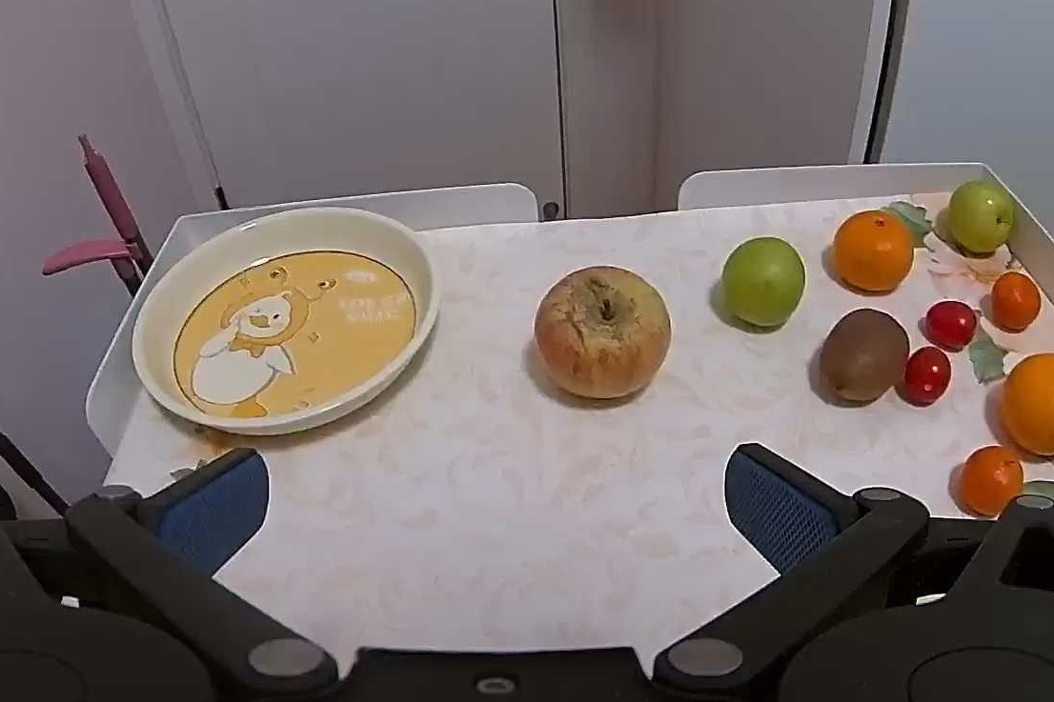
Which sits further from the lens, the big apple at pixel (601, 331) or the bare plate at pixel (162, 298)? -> bare plate
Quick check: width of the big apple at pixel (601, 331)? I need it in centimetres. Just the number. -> 7.3
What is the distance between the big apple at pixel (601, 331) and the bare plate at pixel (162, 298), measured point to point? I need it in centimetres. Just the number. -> 29.1
